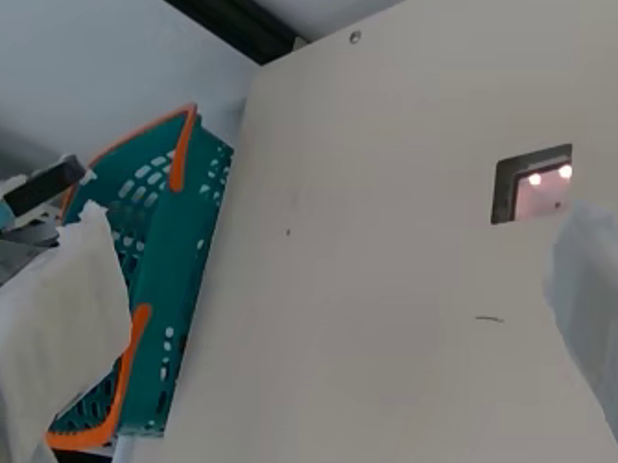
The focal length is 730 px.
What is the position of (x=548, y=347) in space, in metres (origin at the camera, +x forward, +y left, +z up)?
(0.435, -0.149, -0.072)

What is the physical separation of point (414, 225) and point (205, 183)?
0.305 m

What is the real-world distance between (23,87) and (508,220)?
2.756 ft

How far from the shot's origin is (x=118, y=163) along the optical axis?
96.3 centimetres

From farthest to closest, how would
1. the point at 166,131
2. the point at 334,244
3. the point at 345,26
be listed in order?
1. the point at 166,131
2. the point at 345,26
3. the point at 334,244

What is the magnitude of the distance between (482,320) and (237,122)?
542mm

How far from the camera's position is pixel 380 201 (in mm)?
597

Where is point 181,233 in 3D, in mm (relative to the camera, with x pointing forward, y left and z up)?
(760, 129, -3)

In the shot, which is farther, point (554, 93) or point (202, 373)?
point (202, 373)

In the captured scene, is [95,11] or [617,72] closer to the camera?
[617,72]

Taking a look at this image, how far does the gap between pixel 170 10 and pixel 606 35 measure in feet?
1.705

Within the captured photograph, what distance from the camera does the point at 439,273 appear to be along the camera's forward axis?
1.713 ft

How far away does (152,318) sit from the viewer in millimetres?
723

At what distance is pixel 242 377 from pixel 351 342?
13.6 centimetres

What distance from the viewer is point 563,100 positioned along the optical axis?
1.609ft

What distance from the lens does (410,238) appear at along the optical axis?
1.827ft

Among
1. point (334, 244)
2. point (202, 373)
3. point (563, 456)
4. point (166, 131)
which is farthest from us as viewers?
point (166, 131)

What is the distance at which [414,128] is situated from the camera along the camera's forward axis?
1.957 feet

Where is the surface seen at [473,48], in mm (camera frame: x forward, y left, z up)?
(574, -132, 146)

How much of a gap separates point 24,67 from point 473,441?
0.849 meters

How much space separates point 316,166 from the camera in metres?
0.681

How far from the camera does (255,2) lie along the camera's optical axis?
792mm

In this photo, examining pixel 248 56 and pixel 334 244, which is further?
pixel 248 56
